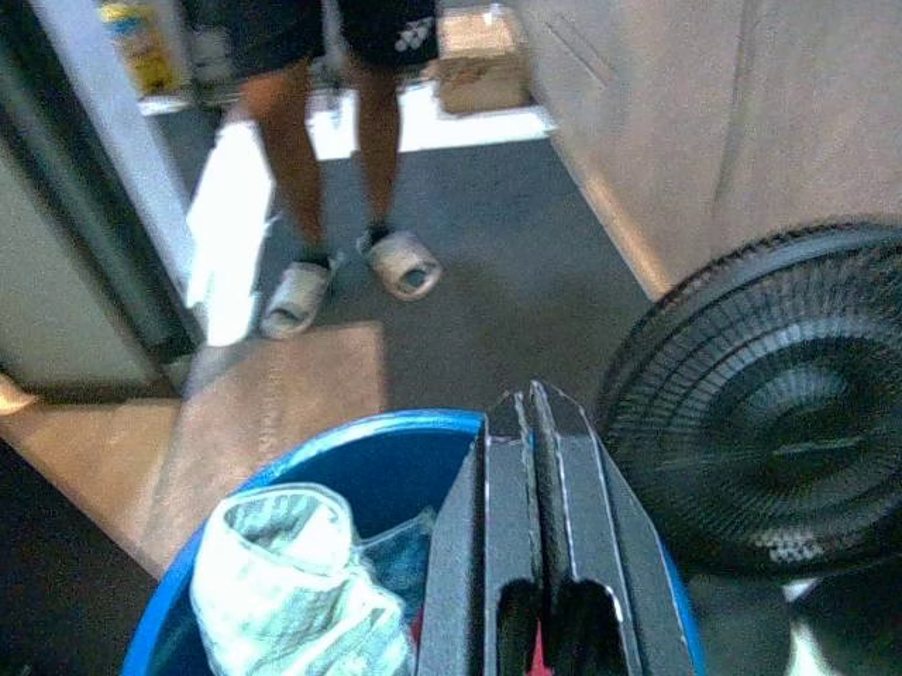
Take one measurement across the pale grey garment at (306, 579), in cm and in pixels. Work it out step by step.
True size ≈ 9.9 cm
Edges: (192, 579), (371, 579)
Apparent size = 371 - 192 = 179 px
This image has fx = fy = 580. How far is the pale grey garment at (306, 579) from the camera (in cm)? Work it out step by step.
Distance from the camera = focal length · true size / apparent size = 580 · 9.9 / 179 = 32.1 cm
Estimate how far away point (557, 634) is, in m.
0.073
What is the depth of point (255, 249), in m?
1.307
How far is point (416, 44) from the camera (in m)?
0.959
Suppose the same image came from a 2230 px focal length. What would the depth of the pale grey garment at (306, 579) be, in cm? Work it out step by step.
Distance from the camera = focal length · true size / apparent size = 2230 · 9.9 / 179 = 123.3 cm
